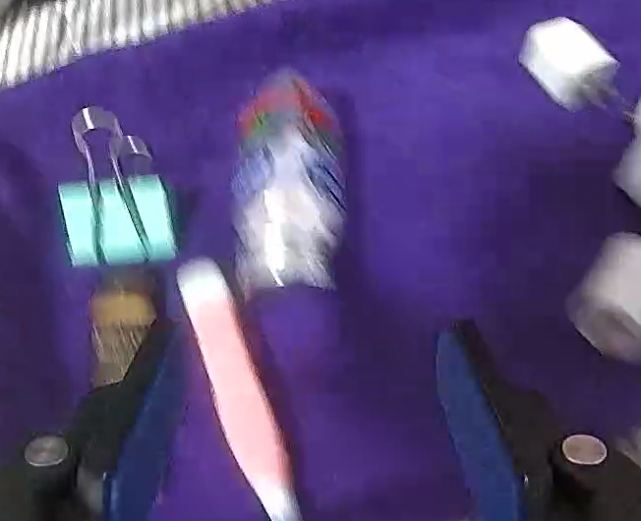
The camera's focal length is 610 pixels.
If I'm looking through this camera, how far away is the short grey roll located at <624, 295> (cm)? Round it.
18cm

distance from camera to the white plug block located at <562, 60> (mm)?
239mm

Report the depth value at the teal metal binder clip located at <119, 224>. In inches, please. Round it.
9in

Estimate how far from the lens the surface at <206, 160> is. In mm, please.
243mm

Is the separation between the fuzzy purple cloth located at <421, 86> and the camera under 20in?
Yes

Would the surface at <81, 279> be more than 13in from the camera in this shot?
No

